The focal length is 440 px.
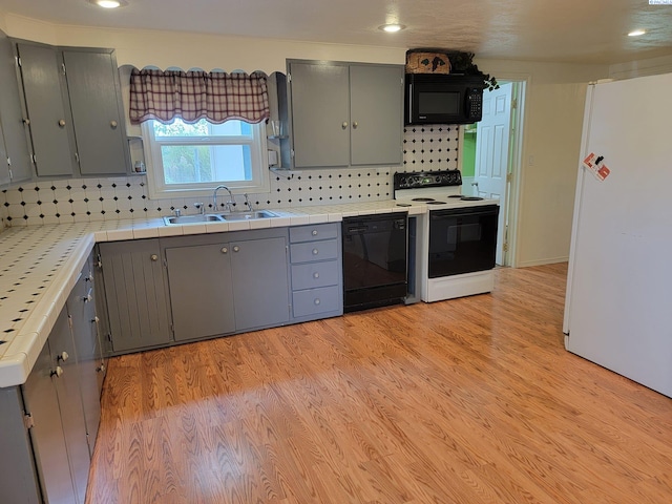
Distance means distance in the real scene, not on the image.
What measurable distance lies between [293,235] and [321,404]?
1392mm

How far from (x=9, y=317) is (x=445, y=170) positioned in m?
3.91

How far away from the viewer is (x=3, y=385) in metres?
1.07

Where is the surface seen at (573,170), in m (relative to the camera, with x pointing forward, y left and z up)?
(5.14, -2.75, 0.94)

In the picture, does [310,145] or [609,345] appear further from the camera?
[310,145]

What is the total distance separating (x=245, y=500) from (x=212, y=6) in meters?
2.54

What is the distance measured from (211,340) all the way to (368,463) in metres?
1.72

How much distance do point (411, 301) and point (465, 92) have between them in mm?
1969

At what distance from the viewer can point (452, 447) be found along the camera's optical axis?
6.75 feet

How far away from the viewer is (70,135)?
116 inches

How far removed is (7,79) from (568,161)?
17.0 ft

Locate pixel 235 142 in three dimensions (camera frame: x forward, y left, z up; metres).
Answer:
(3.69, 0.83, 0.91)

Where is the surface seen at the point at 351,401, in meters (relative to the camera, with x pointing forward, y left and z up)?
(2.46, -0.08, -0.83)

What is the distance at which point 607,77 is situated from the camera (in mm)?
4977

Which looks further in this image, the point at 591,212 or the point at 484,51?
the point at 484,51

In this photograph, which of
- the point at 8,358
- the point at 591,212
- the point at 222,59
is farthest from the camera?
the point at 222,59

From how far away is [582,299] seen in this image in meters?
2.85

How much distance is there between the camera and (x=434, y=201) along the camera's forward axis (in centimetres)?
409

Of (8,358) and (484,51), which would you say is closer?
(8,358)

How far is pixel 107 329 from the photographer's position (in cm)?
298

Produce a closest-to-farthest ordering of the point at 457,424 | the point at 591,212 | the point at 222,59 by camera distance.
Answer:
the point at 457,424, the point at 591,212, the point at 222,59

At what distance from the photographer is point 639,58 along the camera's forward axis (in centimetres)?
467

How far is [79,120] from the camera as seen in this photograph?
9.68 feet
